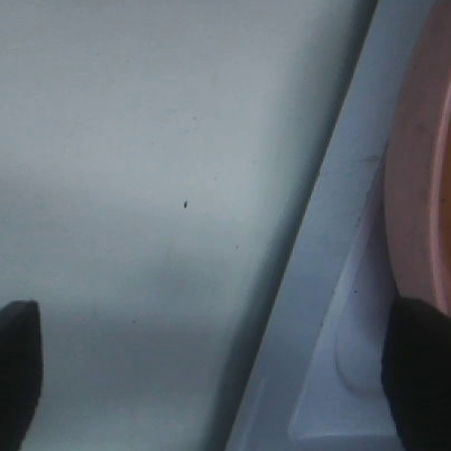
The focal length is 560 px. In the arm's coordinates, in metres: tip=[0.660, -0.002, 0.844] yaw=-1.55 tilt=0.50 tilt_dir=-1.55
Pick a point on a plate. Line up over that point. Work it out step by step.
Plate: pixel (422, 172)
Going straight down, the gripper lands at: (82, 199)
Offset right in the picture ≈ 0.090 m
Offset up in the picture ≈ 0.016 m
Picture right, in the arm's axes = (cos(yaw), sin(yaw)) = (cos(-1.55), sin(-1.55)) = (0.021, -1.000)
Picture up, in the arm's axes = (-sin(yaw), cos(yaw)) = (1.000, 0.021)
Move = offset right × picture right + offset up × picture up = 0.090 × (0.021, -1.000) + 0.016 × (1.000, 0.021) = (0.018, -0.090) m
Target = tip + move = (0.660, -0.002) + (0.018, -0.090) = (0.678, -0.092) m
Distance to move = √(0.018² + (-0.090)²) = 0.092 m
Lined up before moving (within 0.02 m)? 0.092 ≥ 0.02, so no
